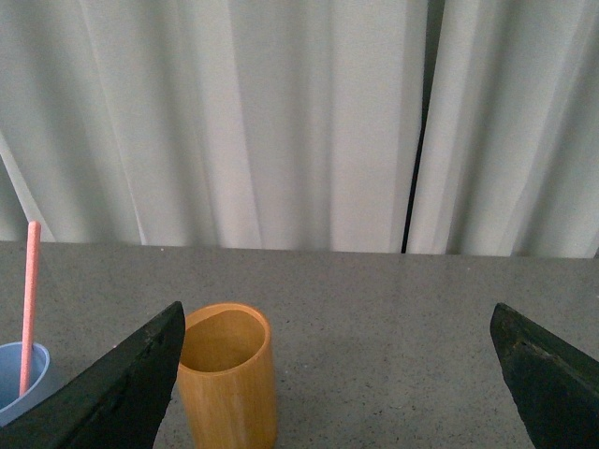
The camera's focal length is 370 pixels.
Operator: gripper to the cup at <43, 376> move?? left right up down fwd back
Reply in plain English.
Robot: To bring the fingertips to the cup at <43, 376>, the gripper must move 21.6 centimeters to the left, 18.2 centimeters down and 12.2 centimeters forward.
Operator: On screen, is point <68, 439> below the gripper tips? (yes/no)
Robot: Yes.
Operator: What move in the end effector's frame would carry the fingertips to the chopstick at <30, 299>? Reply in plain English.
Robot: In the end effector's own frame, reaching the chopstick at <30, 299> takes a move of 23.6 centimeters to the left, 13.7 centimeters down and 16.3 centimeters forward.
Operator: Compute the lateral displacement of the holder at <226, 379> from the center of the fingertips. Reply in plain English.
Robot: Centering the tool tip on the holder at <226, 379> calls for a sideways translation of 5.9 centimeters to the left.
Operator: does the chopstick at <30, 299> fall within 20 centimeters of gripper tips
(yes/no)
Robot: No.
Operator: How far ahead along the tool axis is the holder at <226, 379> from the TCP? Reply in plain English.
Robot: Measured along the approach axis, the fingertips are short of the holder at <226, 379> by 9.5 centimeters.
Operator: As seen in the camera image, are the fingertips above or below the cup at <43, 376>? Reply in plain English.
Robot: In the camera image, the fingertips are above the cup at <43, 376>.
